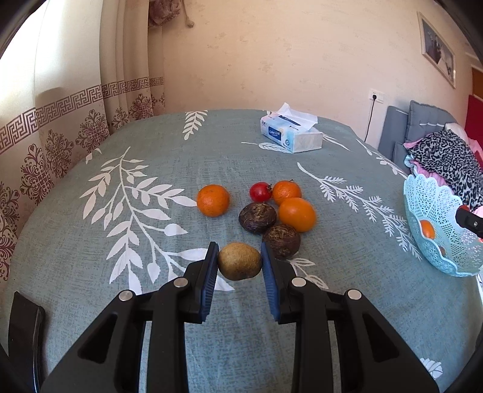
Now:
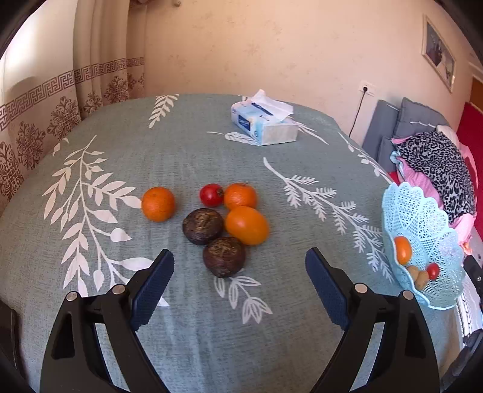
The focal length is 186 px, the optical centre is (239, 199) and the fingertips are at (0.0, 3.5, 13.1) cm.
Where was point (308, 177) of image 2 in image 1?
[337, 177]
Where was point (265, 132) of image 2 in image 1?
[296, 141]
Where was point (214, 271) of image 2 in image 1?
[275, 252]
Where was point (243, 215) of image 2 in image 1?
[295, 204]
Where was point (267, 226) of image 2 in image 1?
[314, 215]
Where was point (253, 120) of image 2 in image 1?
[284, 130]
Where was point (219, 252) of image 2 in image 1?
[279, 235]
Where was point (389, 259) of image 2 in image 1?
[416, 241]
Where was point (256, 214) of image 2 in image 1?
[305, 204]
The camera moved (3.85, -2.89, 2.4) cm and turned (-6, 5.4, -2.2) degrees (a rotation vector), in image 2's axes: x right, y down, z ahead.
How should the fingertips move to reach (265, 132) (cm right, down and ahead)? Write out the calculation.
In image 1: (296, 141)
Lens distortion: too large to triangulate
Depth by eye ≈ 31.4 cm
Right of the camera ≈ 4.7 cm
Down from the camera ≈ -11.9 cm
From the fingertips = (right, down, depth) − fingertips = (4.7, -11.9, 31.4) − (0.0, 3.5, 13.1) = (4.7, -15.4, 18.3) cm
Would the fingertips close on that exact spot? no
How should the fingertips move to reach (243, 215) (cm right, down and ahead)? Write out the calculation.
In image 1: (295, 204)
Lens distortion: small
Corrected for the turn = (295, 204) rotated by (6, -5.4, 2.2) degrees = (277, 186)
Parallax in x = 277 − 243 = 34 px
Pixels from centre = 277 − 239 = 38 px
Depth = (focal length × move right − pixels from centre × move ahead) ÷ parallax = (186 × 3.85 − 38 × 2.4) ÷ 34 = (716.1 − 91.2) ÷ 34 = 624.9 ÷ 34 = 18.4 cm
Right of the camera = (x − centre x) × depth ÷ focal length = (243 − 239) × 18.4 ÷ 186 = 0.4 cm
Down from the camera = (y − centre y) × depth ÷ focal length = (215 − 199) × 18.4 ÷ 186 = 1.6 cm
From the fingertips = (right, down, depth) − fingertips = (0.4, 1.6, 18.4) − (0.0, 3.5, 13.1) = (0.4, -1.9, 5.3) cm
Would the fingertips close on that exact spot? no
